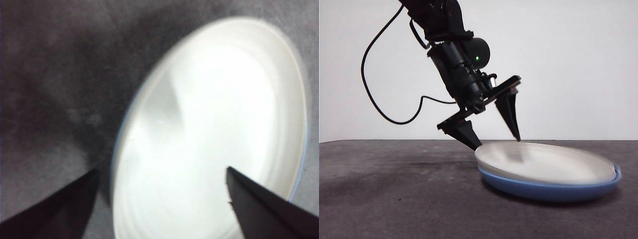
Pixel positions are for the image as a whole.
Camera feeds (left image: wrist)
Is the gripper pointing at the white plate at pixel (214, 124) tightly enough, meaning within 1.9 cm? no
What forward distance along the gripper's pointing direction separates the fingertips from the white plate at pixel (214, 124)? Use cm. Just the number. 6.6
